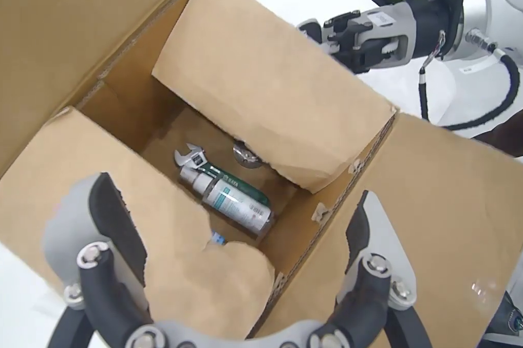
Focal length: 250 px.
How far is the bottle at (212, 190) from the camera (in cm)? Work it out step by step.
Real size ≈ 13.6 cm
Edges: (181, 170), (268, 225)
Size in pixels = sqrt((268 - 181)^2 + (225 - 170)^2) = 103 px
Distance from the camera = focal length * real size / size in pixels = 250 * 13.6 / 103 = 33.0 cm
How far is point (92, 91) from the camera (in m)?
0.218
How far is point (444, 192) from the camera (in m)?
0.197
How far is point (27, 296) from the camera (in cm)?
32.0
